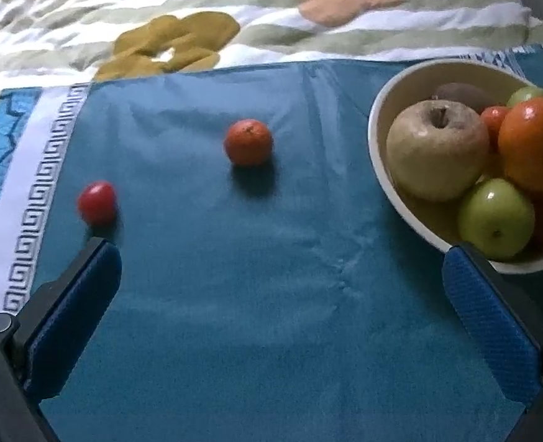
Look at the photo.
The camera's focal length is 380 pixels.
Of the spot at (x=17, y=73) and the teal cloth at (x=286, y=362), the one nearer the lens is the teal cloth at (x=286, y=362).
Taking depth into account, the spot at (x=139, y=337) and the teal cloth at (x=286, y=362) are 0.095 metres apart.
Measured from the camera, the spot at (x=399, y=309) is 0.235 metres away.
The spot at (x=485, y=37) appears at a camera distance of 0.602 metres.
